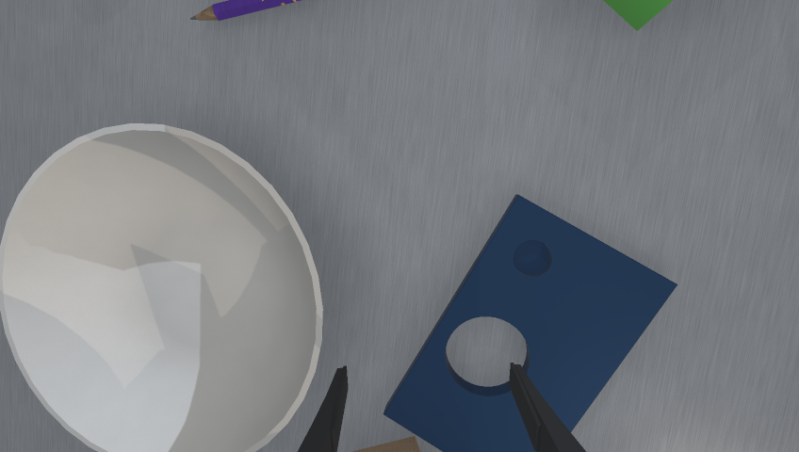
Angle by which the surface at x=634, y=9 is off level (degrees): 90 degrees
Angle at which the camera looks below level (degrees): 80 degrees
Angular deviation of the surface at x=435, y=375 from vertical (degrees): 90 degrees
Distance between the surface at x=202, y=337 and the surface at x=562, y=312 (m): 0.190 meters
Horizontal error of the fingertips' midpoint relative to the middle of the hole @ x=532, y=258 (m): 0.063 meters
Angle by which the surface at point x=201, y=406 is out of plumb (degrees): 54 degrees
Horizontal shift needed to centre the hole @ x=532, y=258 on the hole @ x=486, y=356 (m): 0.053 meters
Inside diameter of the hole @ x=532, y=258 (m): 0.017 meters
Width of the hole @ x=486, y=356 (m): 0.040 meters
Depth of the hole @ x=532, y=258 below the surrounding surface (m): 0.004 meters
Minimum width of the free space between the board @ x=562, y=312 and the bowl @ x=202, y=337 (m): 0.046 meters
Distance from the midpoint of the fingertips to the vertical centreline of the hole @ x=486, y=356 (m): 0.027 meters
